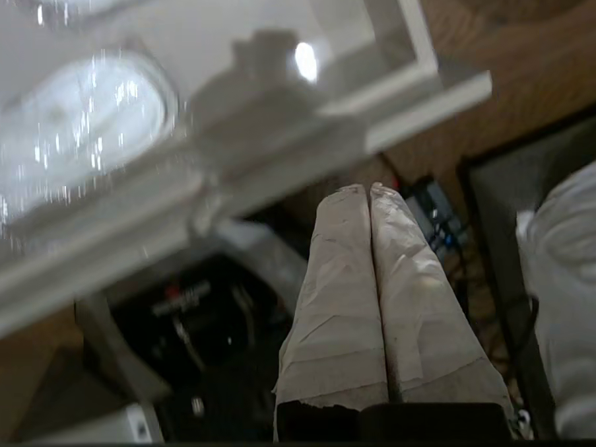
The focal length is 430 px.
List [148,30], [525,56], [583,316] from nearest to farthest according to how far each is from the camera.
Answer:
1. [148,30]
2. [583,316]
3. [525,56]

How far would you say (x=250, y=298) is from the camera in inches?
33.30

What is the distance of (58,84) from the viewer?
47.9 cm

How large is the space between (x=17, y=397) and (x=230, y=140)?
1099 millimetres

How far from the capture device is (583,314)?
0.648 meters

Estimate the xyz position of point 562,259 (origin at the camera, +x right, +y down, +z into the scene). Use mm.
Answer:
(433, 58, 656)

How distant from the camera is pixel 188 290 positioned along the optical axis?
80.9cm

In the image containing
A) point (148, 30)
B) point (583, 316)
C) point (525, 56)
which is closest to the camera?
point (148, 30)

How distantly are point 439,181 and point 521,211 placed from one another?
28.6cm

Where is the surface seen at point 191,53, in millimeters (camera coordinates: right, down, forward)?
(-118, -190, 479)

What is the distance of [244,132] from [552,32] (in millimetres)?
819

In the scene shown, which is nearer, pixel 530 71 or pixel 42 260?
pixel 42 260

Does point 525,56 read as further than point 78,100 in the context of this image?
Yes

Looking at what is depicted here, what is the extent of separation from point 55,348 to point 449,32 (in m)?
1.225

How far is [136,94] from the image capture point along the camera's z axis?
49.2 cm

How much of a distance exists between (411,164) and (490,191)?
0.212 m

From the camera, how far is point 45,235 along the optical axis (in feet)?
1.731

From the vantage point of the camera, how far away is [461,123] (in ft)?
3.195

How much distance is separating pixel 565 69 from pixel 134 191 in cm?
99.0

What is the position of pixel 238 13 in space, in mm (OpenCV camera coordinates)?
(-64, -229, 466)

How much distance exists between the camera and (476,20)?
871mm

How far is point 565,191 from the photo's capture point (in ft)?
2.336

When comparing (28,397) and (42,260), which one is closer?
(42,260)
